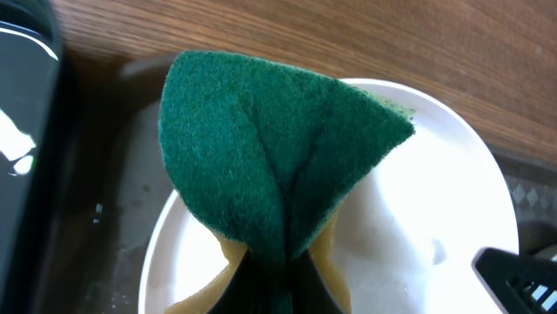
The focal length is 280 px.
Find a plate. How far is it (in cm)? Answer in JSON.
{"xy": [426, 212], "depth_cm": 16.7}
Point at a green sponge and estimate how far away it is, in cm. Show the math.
Position in the image: (275, 134)
Edge pixels: (169, 73), (342, 197)
Span in pixels = √((342 - 169)² + (197 - 73)²) = 213 px
Actual span ≈ 6.1 cm
Depth = focal length × actual span / span in pixels = 280 × 6.1 / 213 = 8.0 cm
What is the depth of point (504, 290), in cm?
14.7
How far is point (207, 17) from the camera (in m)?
0.141
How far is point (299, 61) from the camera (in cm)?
15.8
